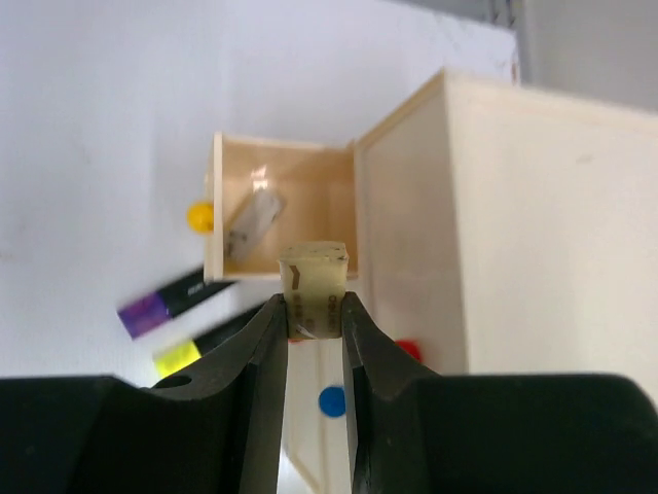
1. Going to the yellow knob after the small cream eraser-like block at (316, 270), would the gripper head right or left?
Left
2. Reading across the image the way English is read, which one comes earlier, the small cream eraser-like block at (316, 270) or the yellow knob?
The yellow knob
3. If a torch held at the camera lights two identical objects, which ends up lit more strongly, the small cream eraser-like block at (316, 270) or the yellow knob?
The small cream eraser-like block
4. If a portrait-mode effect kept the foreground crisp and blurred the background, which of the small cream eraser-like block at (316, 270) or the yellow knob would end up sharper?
The small cream eraser-like block
